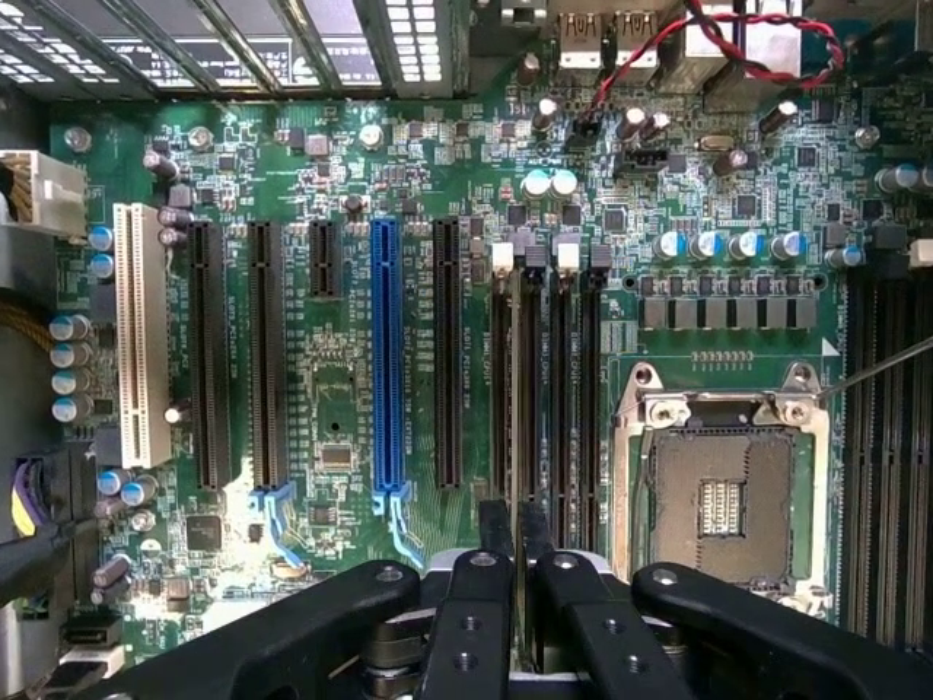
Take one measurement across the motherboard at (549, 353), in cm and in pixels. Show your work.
Physical span ~ 26.3 cm
Opposite edges: (87, 380), (844, 336)
Apparent span = sqrt((844 - 87)**2 + (380 - 336)**2) = 758 px
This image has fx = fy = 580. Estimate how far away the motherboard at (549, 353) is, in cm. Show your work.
Distance from the camera = focal length * physical span / apparent span = 580 * 26.3 / 758 = 20.1 cm
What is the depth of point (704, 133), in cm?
19.5
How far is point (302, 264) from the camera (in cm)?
19.6
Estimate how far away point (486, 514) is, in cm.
14.1
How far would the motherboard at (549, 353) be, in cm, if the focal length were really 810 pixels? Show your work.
Distance from the camera = focal length * physical span / apparent span = 810 * 26.3 / 758 = 28.1 cm
